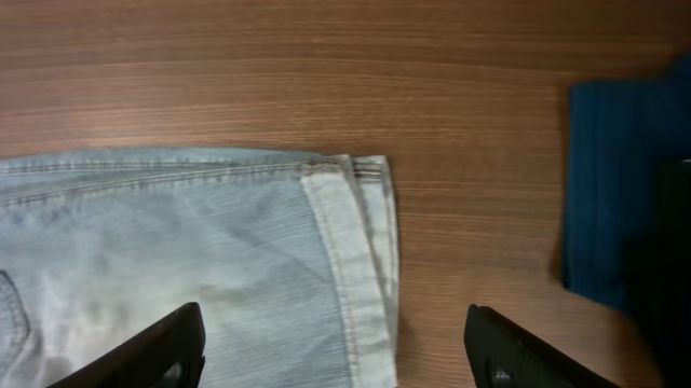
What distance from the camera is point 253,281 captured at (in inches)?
11.74

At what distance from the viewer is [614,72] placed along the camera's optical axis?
0.920 ft

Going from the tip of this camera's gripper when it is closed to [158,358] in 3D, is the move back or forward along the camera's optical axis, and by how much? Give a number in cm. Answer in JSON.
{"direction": "back", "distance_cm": 2.5}

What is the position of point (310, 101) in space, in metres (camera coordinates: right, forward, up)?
(-0.027, 0.301, 0.078)

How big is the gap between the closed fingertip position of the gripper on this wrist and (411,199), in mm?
206

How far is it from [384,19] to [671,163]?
9.47 inches

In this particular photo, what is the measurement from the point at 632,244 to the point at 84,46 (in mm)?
495

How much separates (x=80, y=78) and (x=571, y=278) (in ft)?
1.50

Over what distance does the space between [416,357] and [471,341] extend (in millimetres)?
214

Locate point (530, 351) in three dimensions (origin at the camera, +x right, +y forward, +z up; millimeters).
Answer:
(36, 66, -30)

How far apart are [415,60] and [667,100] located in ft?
0.63

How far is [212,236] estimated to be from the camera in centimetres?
30.3

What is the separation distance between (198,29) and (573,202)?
350 millimetres

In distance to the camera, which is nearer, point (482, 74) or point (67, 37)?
point (482, 74)

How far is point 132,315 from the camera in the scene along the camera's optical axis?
30.6cm

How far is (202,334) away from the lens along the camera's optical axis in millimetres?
97

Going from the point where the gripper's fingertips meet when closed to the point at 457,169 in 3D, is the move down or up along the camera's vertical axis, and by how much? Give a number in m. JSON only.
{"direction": "up", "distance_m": 0.054}

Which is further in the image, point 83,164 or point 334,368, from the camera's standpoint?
point 83,164

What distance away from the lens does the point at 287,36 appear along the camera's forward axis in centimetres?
30.6

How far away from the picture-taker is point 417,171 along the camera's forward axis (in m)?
0.29

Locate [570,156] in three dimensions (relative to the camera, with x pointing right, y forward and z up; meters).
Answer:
(0.180, 0.274, 0.028)

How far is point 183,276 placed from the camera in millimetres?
304

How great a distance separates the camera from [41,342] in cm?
31.0

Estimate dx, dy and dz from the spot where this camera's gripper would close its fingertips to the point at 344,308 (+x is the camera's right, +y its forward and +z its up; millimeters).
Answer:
(3, 195, -61)

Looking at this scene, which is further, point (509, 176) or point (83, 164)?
point (83, 164)
